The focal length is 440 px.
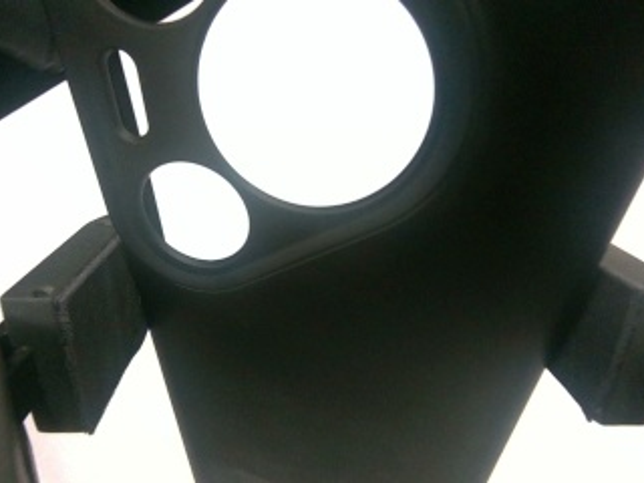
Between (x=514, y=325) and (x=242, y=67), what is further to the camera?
(x=242, y=67)

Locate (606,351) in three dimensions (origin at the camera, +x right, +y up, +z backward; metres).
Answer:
(0.046, -0.018, -0.074)

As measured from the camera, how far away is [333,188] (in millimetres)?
264

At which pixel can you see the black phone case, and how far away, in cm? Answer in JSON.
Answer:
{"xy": [349, 333], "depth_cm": 7.7}

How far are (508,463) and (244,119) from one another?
0.847ft

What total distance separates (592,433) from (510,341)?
133 millimetres

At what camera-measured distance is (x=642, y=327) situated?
7.1cm

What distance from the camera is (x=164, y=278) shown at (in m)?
0.076

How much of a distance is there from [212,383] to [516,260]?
0.193 ft

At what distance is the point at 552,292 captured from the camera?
0.075 metres

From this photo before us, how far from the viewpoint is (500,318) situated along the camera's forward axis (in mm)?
76

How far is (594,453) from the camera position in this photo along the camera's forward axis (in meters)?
0.171

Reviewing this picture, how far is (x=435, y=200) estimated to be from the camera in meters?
0.066

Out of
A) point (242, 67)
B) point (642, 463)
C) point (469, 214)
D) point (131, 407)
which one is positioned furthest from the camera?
point (242, 67)

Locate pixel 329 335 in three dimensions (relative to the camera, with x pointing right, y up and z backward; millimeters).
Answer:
(1, -16, -77)

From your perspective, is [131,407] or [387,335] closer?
[387,335]

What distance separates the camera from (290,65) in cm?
34.2

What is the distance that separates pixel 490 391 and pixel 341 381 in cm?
2.8
